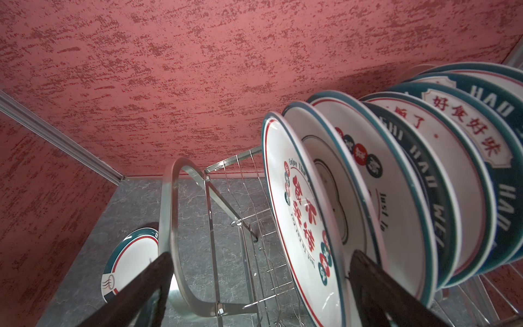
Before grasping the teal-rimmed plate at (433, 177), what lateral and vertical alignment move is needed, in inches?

4.6 right and 0.9 up

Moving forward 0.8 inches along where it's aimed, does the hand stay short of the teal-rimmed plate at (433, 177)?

Yes.

